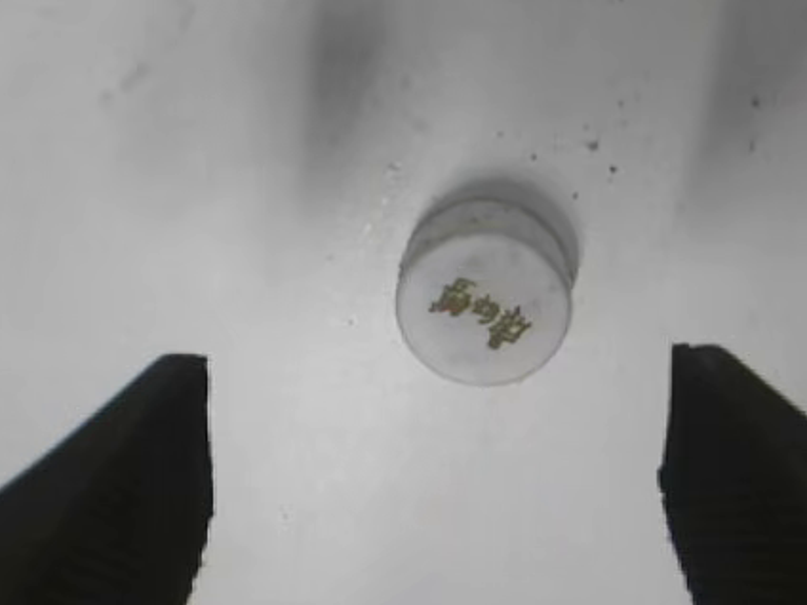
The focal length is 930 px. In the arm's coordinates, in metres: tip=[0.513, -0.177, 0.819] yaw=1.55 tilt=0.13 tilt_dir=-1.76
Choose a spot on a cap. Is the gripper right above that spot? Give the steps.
Cap: at (486, 301)
Spot straight below the gripper: (461, 309)
Offset right in the image ~ 0.004 m
Offset up in the image ~ 0.002 m
Image right, in the arm's axes = (cos(yaw), sin(yaw)) = (cos(1.55), sin(1.55)) = (0.021, 1.000)
Image up, in the arm's axes = (-sin(yaw), cos(yaw)) = (-1.000, 0.021)
Move = offset right * image right + offset up * image up = 0.004 * (0.021, 1.000) + 0.002 * (-1.000, 0.021) = (-0.002, 0.004) m
Goal = tip + move = (0.513, -0.177) + (-0.002, 0.004) = (0.511, -0.173) m
Length of the move = sqrt((-0.002)**2 + 0.004**2) = 0.004 m
Lined up (within 0.02 m)? 0.004 < 0.02, so yes
